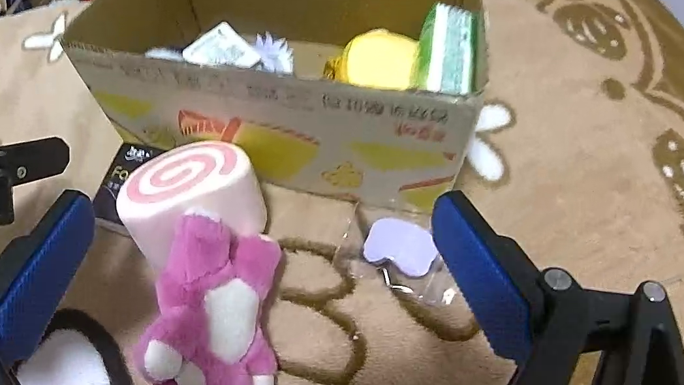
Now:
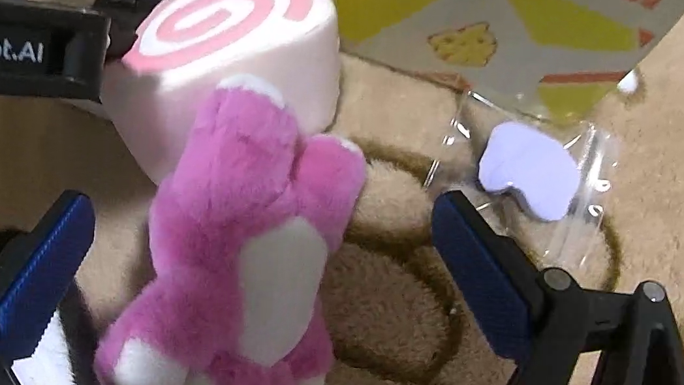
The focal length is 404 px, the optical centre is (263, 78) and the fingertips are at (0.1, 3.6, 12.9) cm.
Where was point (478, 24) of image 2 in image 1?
[345, 163]
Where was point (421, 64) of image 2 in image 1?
[325, 189]
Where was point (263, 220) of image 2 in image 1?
[215, 280]
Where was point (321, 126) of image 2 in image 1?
[257, 230]
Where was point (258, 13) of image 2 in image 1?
[207, 169]
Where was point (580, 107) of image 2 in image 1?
[432, 201]
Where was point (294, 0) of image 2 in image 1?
[226, 161]
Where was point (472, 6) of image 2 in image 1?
[337, 155]
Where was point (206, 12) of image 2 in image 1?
[178, 169]
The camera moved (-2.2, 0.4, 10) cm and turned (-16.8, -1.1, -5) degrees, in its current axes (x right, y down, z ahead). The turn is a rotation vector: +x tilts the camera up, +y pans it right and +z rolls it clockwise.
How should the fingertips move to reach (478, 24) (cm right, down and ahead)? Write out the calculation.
Same point in image 1: (345, 163)
Lens distortion: too large to triangulate
Depth by eye ≈ 11.6 cm
Right of the camera ≈ 6.9 cm
Down from the camera ≈ -1.7 cm
Offset = (right, down, depth) - fingertips = (6.9, -1.7, 11.6) - (0.1, 3.6, 12.9) = (6.8, -5.3, -1.3) cm
Would closing now pinch that exact spot? no
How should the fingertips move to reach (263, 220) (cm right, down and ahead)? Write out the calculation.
Same point in image 1: (215, 280)
Lens distortion: too large to triangulate
Depth by eye ≈ 9.3 cm
Right of the camera = (x - centre x) * depth / focal length = (263 - 263) * 9.3 / 404 = 0.0 cm
Down from the camera = (y - centre y) * depth / focal length = (220 - 78) * 9.3 / 404 = 3.3 cm
Offset = (right, down, depth) - fingertips = (0.0, 3.3, 9.3) - (0.1, 3.6, 12.9) = (-0.1, -0.3, -3.6) cm
Would closing now pinch that exact spot? maybe
